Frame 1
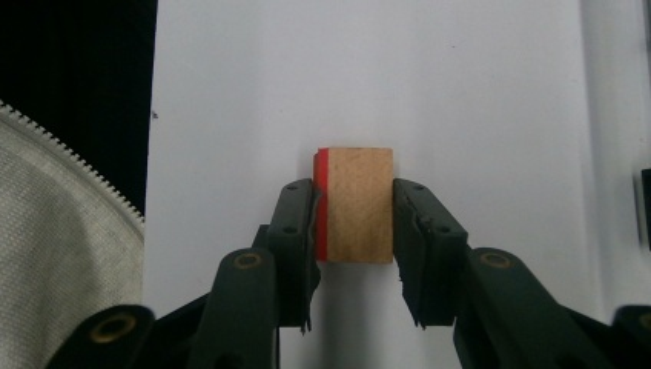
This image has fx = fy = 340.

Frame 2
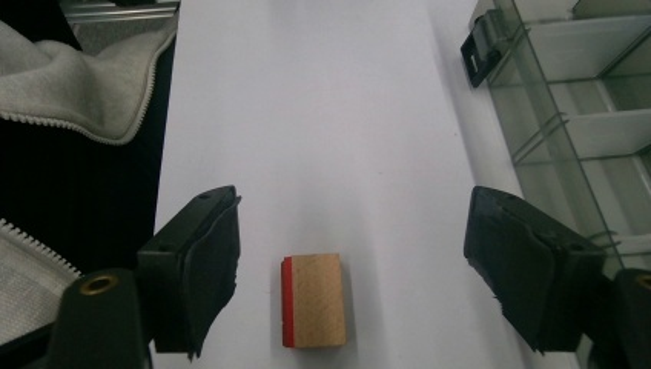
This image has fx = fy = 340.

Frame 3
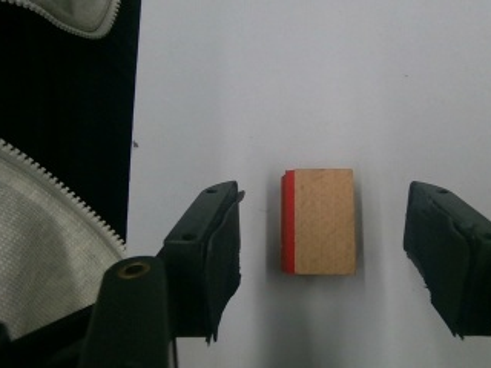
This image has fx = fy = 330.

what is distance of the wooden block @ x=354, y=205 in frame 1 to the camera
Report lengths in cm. 8.7
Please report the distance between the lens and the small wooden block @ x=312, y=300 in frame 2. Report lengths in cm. 13.2
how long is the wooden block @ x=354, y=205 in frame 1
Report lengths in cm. 3.0
